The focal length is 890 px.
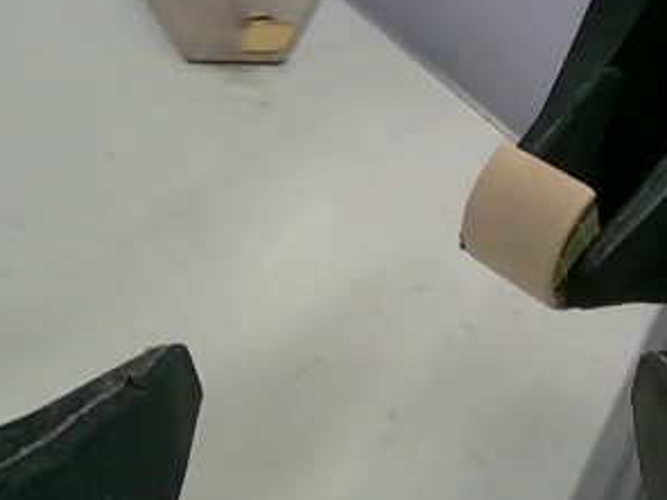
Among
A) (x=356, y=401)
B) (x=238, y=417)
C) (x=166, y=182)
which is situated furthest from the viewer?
(x=166, y=182)

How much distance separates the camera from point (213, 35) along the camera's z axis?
0.58 metres

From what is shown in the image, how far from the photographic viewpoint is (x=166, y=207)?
0.49m

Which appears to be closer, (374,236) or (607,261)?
(607,261)

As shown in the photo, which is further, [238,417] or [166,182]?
[166,182]

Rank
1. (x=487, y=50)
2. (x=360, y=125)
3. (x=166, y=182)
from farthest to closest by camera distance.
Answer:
(x=487, y=50)
(x=360, y=125)
(x=166, y=182)

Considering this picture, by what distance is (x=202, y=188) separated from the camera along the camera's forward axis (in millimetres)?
513

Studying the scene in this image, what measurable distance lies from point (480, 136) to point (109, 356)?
15.35 inches

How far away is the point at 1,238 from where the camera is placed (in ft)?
1.41

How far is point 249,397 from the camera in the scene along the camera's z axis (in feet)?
1.42

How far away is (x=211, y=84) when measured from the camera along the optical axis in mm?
582

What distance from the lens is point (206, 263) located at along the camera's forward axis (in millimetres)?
478

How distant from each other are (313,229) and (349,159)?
84 mm

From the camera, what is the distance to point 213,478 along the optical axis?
393 millimetres

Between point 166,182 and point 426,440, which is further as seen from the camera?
point 166,182

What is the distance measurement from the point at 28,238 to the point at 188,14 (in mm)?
215

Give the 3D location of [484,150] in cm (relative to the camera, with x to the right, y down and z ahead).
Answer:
(12.0, -7.8, 69.4)

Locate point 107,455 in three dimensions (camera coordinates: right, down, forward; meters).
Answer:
(-0.028, 0.026, 0.117)

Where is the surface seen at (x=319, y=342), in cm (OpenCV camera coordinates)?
(-0.6, 4.9, 47.5)

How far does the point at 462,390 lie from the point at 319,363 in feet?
0.29

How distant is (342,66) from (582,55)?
16.62 inches

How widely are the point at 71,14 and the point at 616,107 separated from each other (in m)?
0.40

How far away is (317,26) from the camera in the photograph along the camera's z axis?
69.7 cm
